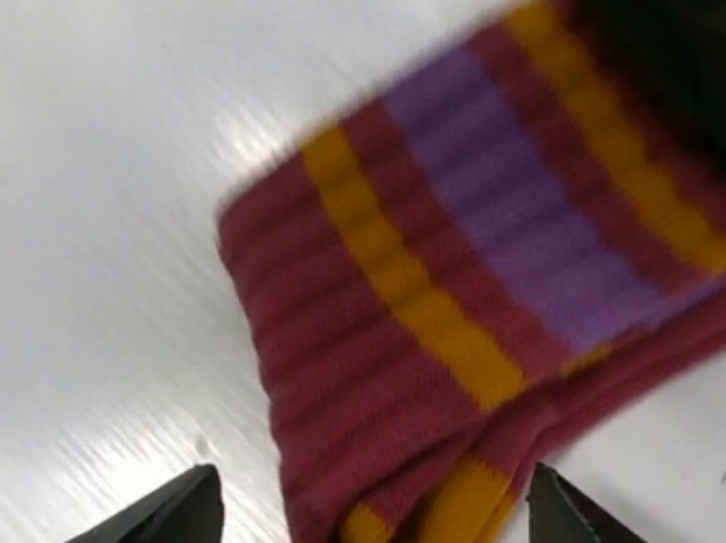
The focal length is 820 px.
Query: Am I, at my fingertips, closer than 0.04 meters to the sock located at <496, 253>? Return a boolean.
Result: false
